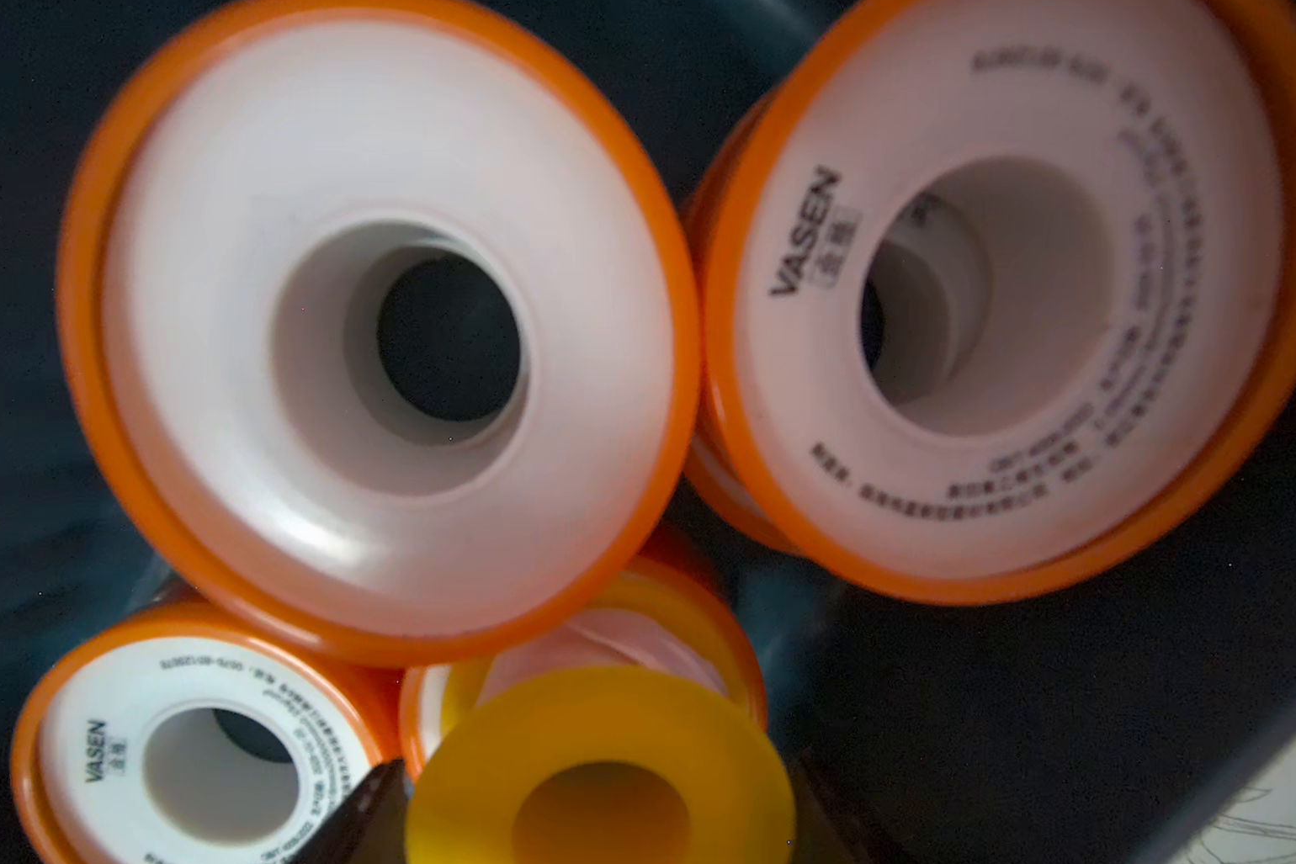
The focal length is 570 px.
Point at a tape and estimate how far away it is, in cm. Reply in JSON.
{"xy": [355, 131], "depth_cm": 6.0}
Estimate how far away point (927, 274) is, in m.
0.090
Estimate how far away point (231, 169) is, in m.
0.060
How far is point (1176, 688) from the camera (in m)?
0.075
